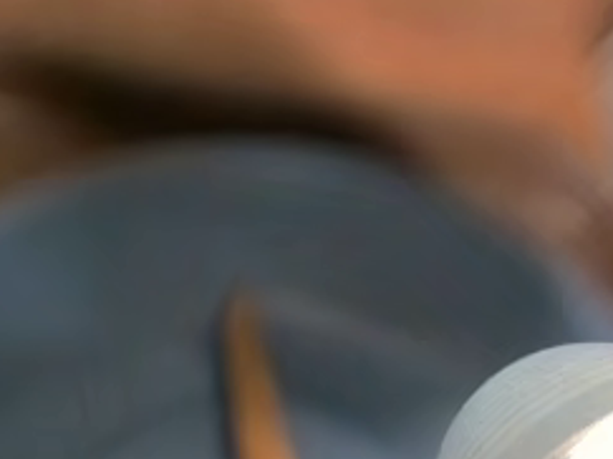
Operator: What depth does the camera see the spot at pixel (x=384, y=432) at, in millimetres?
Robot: About 211 mm
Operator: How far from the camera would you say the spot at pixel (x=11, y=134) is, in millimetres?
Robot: About 217 mm
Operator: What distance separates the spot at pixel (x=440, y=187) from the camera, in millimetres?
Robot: About 252 mm
